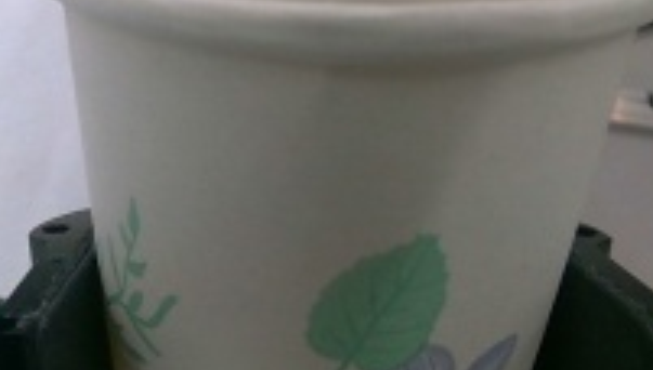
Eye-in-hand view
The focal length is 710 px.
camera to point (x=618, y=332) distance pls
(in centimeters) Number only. 8.4
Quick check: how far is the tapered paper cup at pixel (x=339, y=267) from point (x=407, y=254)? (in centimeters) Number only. 0.7
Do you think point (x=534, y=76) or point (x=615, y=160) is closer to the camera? point (x=534, y=76)
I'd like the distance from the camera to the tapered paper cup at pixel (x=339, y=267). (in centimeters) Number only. 6.9
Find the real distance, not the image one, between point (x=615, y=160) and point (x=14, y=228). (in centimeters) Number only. 117.0
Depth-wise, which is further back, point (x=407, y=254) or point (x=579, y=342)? point (x=579, y=342)
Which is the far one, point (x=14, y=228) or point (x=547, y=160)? point (x=14, y=228)
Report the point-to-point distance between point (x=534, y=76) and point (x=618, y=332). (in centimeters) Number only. 3.6
